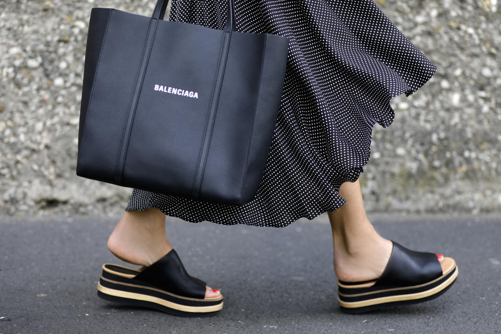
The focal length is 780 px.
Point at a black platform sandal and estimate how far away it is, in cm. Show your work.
Position in the image: (159, 288)
Opposite edges: (100, 277), (222, 299)
Size in pixels = sqrt((222 - 100)**2 + (299 - 277)**2) = 124 px
Real size ~ 25.5 cm
Depth = focal length * real size / size in pixels = 780 * 25.5 / 124 = 160.4 cm
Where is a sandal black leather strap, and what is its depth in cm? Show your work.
Position in the image: (172, 277)
Opposite edges: (146, 266), (205, 290)
Size in pixels = sqrt((205 - 146)**2 + (290 - 266)**2) = 64 px
Real size ~ 13.0 cm
Depth = focal length * real size / size in pixels = 780 * 13.0 / 64 = 158.4 cm
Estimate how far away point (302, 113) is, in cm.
152.6
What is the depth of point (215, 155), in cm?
137.1
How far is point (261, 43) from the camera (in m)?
1.376
